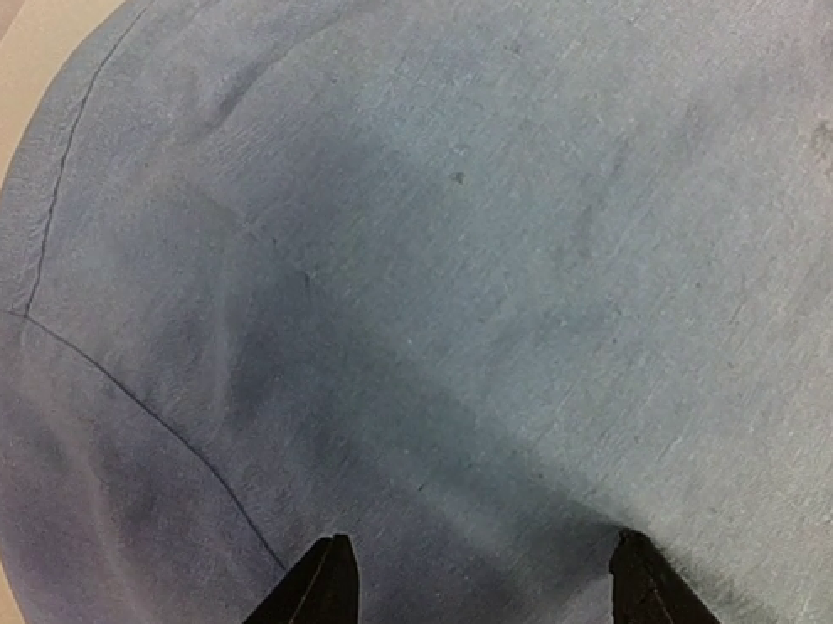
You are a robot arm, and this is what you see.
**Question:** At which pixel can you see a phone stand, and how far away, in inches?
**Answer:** The camera can't see the phone stand from here.

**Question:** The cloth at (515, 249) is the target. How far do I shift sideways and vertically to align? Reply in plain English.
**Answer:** You point straight at the cloth at (515, 249) after moving 0.2 inches to the right and 1.8 inches up.

